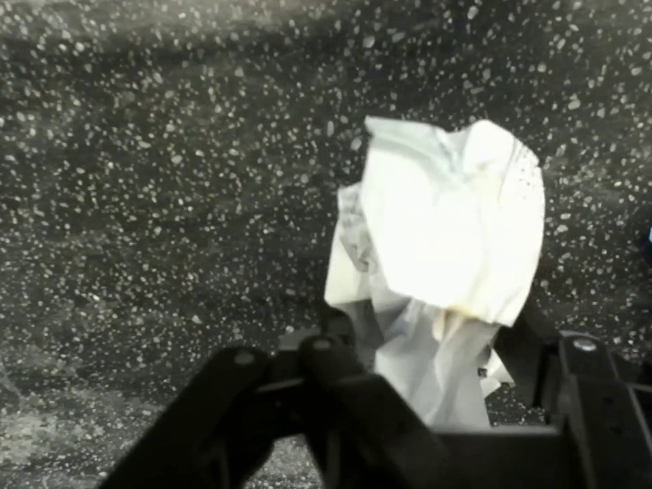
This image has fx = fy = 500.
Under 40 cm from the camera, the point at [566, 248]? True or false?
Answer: True.
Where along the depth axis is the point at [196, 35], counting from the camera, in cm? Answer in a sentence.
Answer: From the lens, the point at [196, 35] is about 15.1 cm away.
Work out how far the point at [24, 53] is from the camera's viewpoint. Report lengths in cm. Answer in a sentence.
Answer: Measured from the camera, the point at [24, 53] is 16.0 cm away.
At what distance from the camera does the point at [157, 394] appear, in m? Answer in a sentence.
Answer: The point at [157, 394] appears at a camera distance of 0.217 m.
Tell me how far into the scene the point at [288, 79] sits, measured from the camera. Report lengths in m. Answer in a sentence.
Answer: Seen from the camera, the point at [288, 79] lies at a depth of 0.153 m.
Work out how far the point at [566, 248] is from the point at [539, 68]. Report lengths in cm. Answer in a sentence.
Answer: The point at [566, 248] and the point at [539, 68] sit about 6.2 cm from each other.
